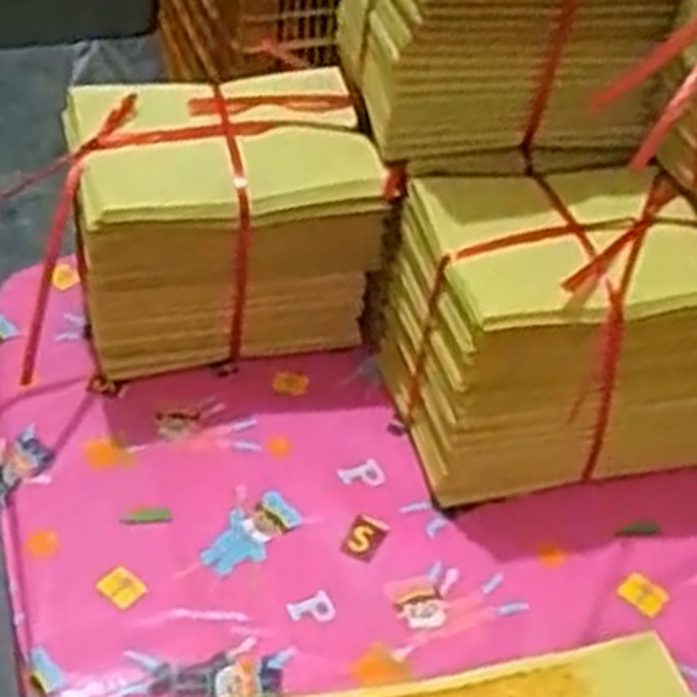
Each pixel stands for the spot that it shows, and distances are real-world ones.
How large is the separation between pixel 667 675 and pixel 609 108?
294 millimetres

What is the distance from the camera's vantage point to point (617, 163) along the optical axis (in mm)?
678

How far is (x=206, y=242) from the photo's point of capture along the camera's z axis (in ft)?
2.10

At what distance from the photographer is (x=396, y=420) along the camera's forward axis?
0.69 metres

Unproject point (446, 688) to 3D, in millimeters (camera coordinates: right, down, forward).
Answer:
(42, 148, 544)

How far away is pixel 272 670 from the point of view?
1.878 ft

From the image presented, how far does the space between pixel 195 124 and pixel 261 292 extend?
0.10m

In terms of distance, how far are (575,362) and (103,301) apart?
0.823ft

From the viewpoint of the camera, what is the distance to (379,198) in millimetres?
656

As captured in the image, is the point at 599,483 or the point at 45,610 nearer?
the point at 45,610

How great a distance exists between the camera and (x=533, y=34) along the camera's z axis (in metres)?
0.62

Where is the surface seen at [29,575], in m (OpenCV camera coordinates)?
(-0.159, 0.114, 0.605)

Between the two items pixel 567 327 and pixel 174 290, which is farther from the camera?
pixel 174 290

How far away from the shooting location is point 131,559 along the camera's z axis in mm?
612

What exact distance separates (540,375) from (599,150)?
14.9 centimetres

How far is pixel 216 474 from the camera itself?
0.65 m

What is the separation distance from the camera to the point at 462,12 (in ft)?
1.98

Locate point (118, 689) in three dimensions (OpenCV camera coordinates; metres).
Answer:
(-0.105, 0.156, 0.559)

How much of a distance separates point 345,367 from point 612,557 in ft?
0.62

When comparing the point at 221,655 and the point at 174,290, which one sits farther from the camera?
the point at 174,290

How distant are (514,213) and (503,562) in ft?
0.60
